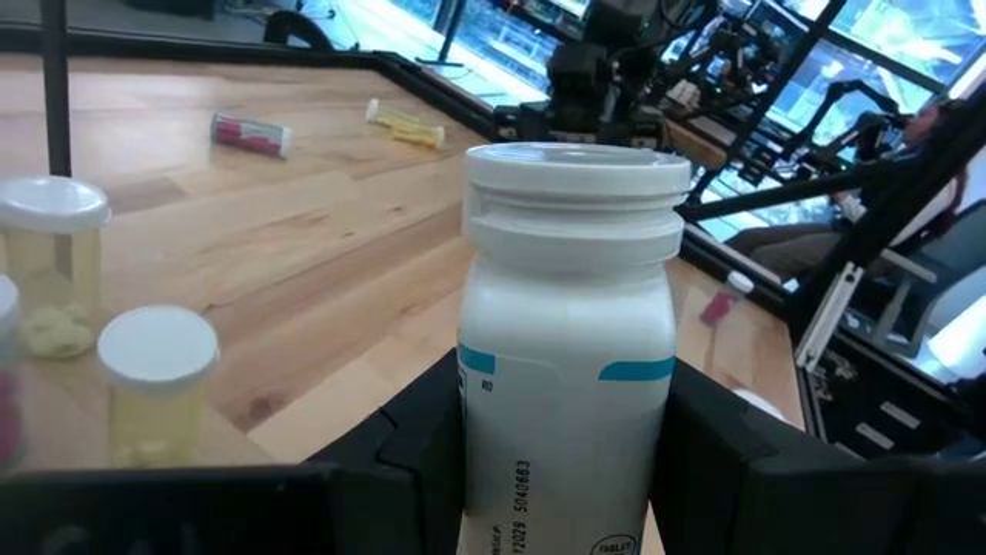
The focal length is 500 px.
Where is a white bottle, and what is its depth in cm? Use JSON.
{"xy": [573, 222], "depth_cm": 7.1}
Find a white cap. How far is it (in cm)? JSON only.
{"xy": [159, 341], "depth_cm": 12.9}
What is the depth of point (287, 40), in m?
0.695
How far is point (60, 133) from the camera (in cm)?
17.7
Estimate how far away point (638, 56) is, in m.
0.517
